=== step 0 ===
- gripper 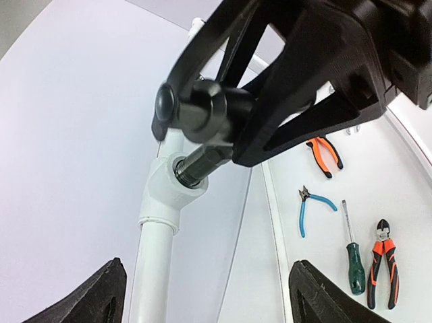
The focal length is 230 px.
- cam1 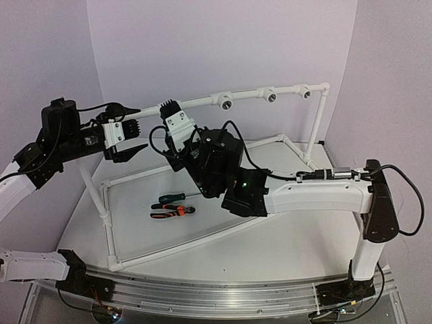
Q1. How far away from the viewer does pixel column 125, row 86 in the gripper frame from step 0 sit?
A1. I'd say 65.0 centimeters.

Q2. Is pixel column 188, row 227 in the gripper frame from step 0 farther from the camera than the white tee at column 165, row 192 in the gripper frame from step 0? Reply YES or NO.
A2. YES

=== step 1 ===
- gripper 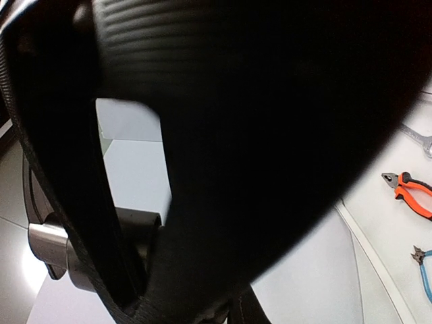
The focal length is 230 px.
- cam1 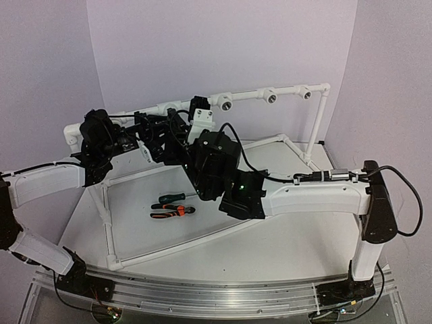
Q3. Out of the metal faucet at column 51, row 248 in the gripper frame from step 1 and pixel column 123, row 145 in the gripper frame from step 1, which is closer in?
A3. The metal faucet at column 51, row 248 in the gripper frame from step 1 is closest.

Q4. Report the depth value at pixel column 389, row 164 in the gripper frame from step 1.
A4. Maybe 42.4 centimeters.

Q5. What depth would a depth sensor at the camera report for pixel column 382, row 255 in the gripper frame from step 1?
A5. Roughly 39.7 centimeters.

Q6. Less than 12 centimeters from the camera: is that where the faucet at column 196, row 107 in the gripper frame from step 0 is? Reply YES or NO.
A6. YES

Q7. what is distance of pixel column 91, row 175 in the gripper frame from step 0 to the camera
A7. The camera is 54.9 centimeters from pixel column 91, row 175 in the gripper frame from step 0.

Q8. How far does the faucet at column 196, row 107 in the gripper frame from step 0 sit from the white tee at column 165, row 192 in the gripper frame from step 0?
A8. ~9.5 centimeters

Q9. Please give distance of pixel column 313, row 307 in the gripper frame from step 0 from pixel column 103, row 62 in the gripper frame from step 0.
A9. About 76.3 centimeters apart.

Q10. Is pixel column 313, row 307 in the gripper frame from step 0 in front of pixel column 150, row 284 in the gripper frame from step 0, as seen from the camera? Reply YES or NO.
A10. YES

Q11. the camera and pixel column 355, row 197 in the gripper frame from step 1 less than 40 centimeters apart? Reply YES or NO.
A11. NO

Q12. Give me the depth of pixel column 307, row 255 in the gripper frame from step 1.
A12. About 57.8 centimeters.

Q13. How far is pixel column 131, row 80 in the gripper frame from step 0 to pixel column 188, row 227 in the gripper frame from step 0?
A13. About 48.2 centimeters.

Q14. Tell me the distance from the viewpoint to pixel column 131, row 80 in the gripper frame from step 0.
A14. 66.5 centimeters or so.

